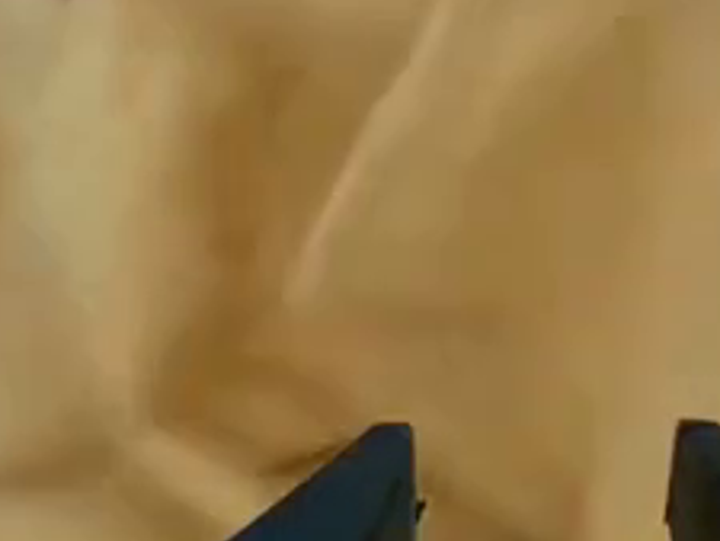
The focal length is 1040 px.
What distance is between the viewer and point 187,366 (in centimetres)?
28.9

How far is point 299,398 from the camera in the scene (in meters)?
0.29

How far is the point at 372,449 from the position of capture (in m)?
0.10

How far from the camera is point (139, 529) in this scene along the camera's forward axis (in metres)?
0.30

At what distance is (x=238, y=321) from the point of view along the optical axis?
291 millimetres

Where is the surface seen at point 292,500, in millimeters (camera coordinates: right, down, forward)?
(-5, 19, 85)

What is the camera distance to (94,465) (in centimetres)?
31.1

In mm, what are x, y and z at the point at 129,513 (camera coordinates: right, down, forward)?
(-66, 71, 303)

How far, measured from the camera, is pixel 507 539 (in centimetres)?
29.4

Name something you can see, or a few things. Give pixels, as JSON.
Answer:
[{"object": "cloth", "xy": [344, 190]}]

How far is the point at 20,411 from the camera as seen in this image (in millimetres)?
328
